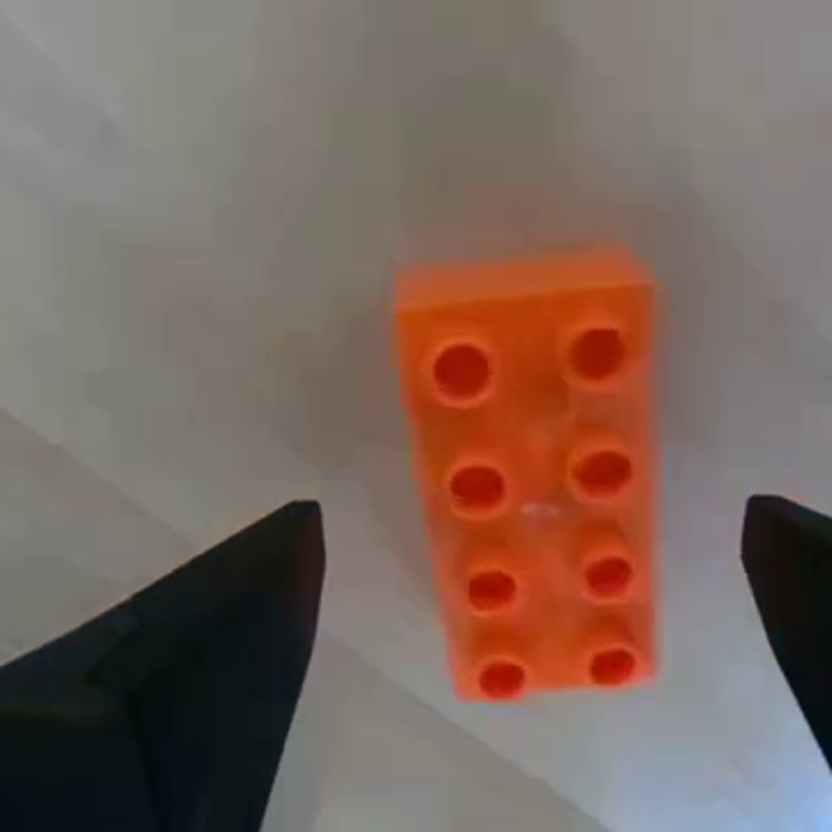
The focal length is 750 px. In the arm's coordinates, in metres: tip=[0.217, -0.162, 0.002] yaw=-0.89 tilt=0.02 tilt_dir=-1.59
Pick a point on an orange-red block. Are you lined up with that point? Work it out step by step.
Orange-red block: at (525, 472)
Going straight down, the gripper lands at: (539, 538)
Error right in the image ≈ -0.003 m
Error up in the image ≈ 0.013 m
Image right, in the arm's axes = (cos(yaw), sin(yaw)) = (cos(-0.89), sin(-0.89)) = (0.629, -0.777)
Image up, in the arm's axes = (-sin(yaw), cos(yaw)) = (0.777, 0.629)
Move = error right × image right + error up × image up = -0.003 × (0.629, -0.777) + 0.013 × (0.777, 0.629) = (0.008, 0.011) m
New position = tip + move = (0.217, -0.162) + (0.008, 0.011) = (0.225, -0.151) m
Distance to move = √(0.008² + 0.011²) = 0.014 m
Lined up (within 0.02 m)? 0.014 < 0.02, so yes
